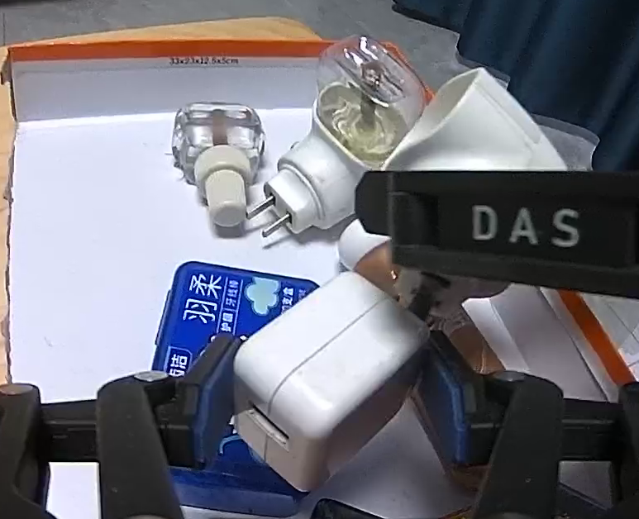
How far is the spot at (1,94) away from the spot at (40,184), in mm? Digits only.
93

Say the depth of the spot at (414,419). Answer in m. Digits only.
0.248

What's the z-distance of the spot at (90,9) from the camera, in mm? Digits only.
1191

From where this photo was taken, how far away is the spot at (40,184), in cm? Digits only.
29.2

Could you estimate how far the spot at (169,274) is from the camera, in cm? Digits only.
27.4

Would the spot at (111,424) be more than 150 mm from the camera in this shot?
No.

